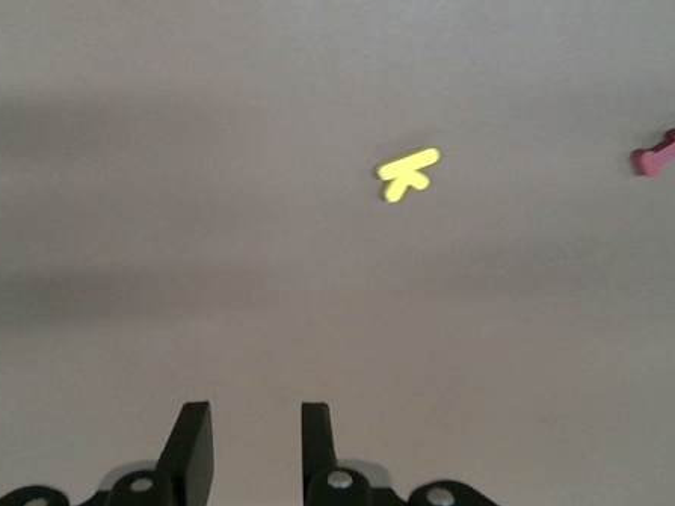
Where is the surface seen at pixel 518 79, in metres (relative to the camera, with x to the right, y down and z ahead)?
(0.100, -0.097, 0.326)

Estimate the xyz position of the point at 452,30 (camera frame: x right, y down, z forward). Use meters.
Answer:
(0.061, -0.119, 0.310)

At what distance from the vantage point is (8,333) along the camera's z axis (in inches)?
12.53

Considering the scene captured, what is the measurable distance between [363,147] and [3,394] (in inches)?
9.92

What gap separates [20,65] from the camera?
274 mm

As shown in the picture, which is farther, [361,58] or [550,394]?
[550,394]

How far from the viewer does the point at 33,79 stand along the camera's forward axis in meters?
0.277

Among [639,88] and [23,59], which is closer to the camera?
[23,59]

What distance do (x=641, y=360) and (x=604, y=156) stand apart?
0.147 m

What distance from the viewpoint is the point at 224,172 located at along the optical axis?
312mm

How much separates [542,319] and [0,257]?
0.324m

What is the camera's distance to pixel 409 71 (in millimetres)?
313

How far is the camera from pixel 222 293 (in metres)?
0.335

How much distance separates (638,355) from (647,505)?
0.130m

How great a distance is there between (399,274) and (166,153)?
0.151m

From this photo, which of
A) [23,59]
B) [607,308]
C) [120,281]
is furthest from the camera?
[607,308]

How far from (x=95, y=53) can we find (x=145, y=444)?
23.2 centimetres

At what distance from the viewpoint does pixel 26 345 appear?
1.059 feet

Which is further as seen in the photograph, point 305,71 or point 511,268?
point 511,268

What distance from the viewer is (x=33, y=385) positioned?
1.089 feet

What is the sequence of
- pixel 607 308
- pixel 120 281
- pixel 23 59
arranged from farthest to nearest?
pixel 607 308 → pixel 120 281 → pixel 23 59

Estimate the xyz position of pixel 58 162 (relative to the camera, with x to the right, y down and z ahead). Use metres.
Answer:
(-0.146, -0.047, 0.293)

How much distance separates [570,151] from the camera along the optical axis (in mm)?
347
